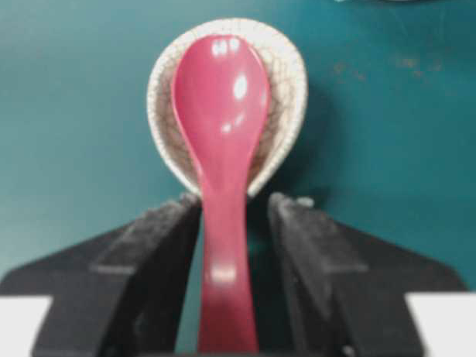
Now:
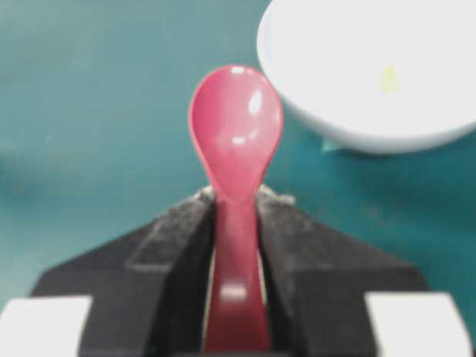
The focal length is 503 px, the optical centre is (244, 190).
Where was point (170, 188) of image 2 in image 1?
[146, 55]
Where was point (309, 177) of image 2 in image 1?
[322, 31]
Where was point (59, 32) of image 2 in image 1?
out of view
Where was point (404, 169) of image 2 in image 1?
[442, 15]
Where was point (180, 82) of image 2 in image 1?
out of view
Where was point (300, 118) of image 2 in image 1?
out of view
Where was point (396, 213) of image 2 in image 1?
[438, 63]
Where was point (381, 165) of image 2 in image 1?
[413, 12]
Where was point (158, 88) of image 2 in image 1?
out of view
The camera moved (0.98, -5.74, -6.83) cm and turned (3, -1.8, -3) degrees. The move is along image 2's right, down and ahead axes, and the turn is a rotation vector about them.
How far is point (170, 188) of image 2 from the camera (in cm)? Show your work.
In image 1: (146, 55)
Lens distortion: small
Without the rotation = (146, 55) rotated by (-3, 1.8, 3) degrees = (170, 79)
Disparity in y = 79 - 188 = -109 px
Pixels from centre = 79 - 190 = -111 px
Depth = (focal length * move down - pixels from centre * move ahead) / disparity = (503 * (-5.74) - (-111) * (-6.83)) / (-109) = (-2887.22 - 758.13) / (-109) = -3645.35 / (-109) = 33.4 cm
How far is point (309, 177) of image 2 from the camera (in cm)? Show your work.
In image 1: (322, 31)
Lens distortion: small
Without the rotation = (322, 31) rotated by (-3, 1.8, 3) degrees = (344, 63)
Disparity in y = 63 - 177 = -114 px
Pixels from centre = 63 - 190 = -127 px
Depth = (focal length * move down - pixels from centre * move ahead) / disparity = (503 * (-5.74) - (-127) * (-6.83)) / (-114) = (-2887.22 - 867.41) / (-114) = -3754.63 / (-114) = 32.9 cm
